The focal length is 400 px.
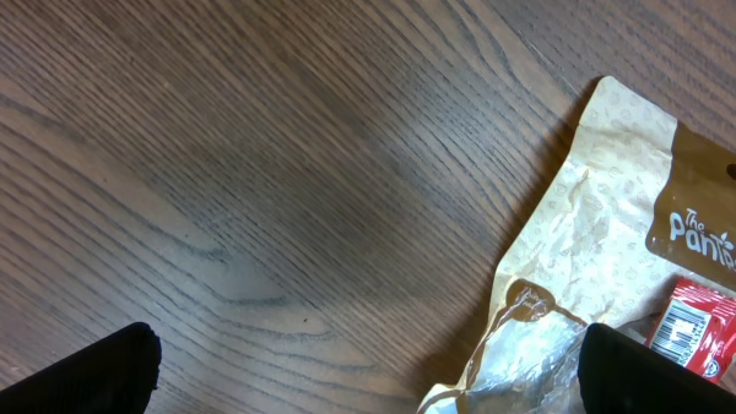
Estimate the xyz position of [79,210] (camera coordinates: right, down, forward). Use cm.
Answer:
(-13.7, 0.1, 18.5)

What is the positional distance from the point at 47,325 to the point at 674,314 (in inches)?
11.61

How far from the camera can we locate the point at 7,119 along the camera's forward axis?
0.17m

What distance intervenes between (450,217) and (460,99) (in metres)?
0.06

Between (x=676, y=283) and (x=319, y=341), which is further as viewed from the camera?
(x=319, y=341)

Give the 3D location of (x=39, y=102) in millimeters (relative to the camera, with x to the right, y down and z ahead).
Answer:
(-146, -47, 173)

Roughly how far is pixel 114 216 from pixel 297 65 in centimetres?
11.2

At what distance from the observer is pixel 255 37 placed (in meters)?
0.17

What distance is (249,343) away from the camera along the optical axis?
0.20 metres

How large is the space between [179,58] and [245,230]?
82 millimetres

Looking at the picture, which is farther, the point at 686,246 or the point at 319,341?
the point at 319,341

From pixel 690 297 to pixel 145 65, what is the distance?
25.2cm

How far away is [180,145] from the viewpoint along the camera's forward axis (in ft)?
0.59

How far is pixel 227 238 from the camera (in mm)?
191

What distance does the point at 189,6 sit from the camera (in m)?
0.17

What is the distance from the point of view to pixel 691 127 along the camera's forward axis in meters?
0.18

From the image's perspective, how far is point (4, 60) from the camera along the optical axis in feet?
0.55

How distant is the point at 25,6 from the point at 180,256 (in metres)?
0.12

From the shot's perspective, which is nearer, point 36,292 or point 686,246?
point 686,246

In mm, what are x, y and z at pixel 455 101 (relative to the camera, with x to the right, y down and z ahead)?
(39, -48, 179)

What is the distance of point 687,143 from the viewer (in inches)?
7.16
